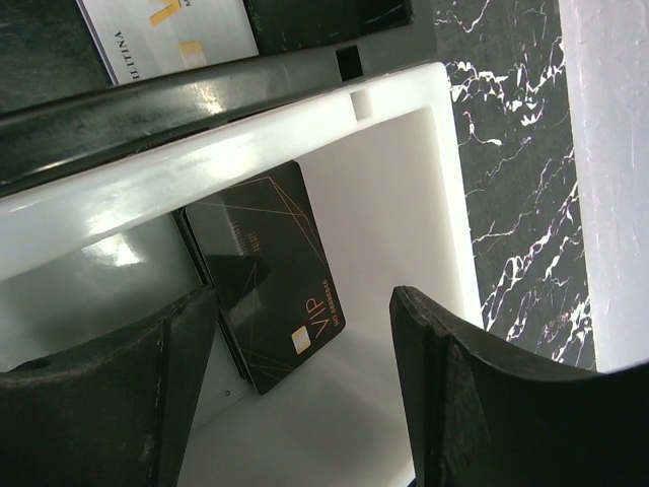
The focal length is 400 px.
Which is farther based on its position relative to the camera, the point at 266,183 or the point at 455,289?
the point at 266,183

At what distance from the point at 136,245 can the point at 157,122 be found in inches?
3.21

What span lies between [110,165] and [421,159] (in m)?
0.083

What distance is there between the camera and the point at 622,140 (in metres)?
0.356

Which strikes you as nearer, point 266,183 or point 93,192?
point 93,192

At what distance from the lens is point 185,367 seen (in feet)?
0.362

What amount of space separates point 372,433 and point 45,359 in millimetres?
116

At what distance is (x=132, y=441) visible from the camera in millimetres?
78

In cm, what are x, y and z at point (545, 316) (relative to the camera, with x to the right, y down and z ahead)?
(20.3, 6.4, 36.6)

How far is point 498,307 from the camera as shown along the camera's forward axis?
31.0 cm

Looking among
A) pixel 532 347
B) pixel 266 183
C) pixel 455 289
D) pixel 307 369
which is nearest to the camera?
pixel 455 289

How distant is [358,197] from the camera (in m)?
0.145

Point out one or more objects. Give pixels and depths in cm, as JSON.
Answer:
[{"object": "black VIP card", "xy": [269, 274], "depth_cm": 16.5}]

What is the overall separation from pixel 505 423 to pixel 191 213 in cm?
11.7

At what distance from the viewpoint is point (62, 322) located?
126mm

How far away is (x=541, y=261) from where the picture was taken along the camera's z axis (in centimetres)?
34.7

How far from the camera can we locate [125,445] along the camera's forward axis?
0.248 ft

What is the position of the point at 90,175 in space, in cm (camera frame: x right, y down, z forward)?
(-3.7, -1.1, 6.2)
